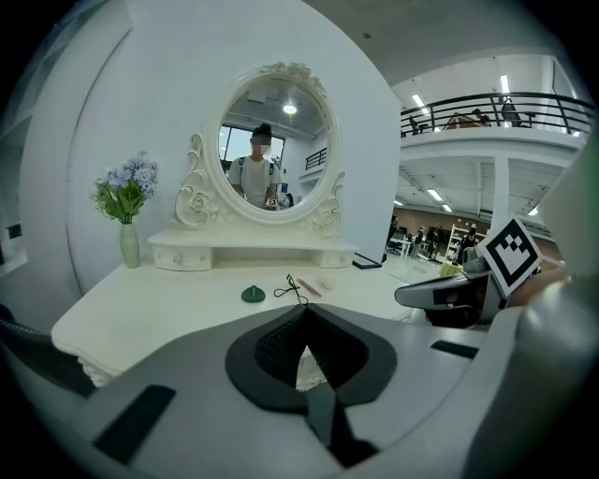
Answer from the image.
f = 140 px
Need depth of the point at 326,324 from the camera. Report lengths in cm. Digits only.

8.1

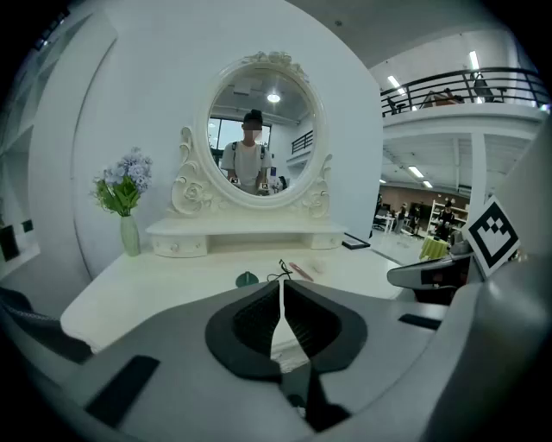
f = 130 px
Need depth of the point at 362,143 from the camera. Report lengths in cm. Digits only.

67.6

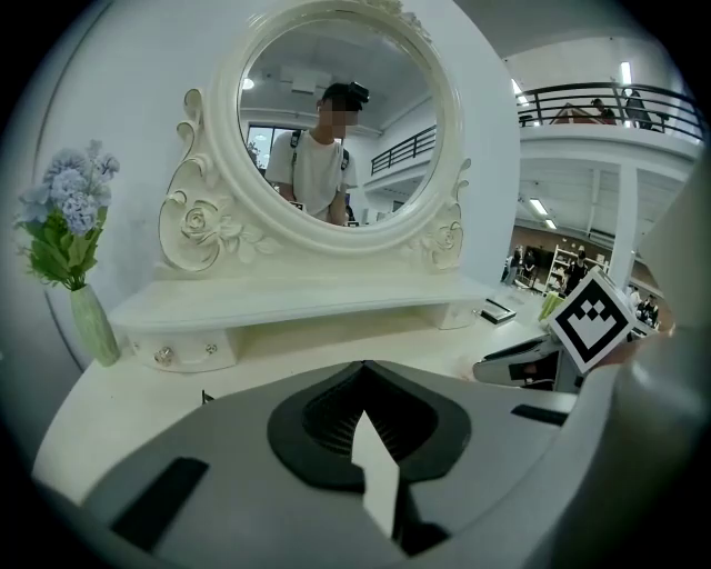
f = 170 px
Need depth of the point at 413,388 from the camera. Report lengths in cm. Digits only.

6.9

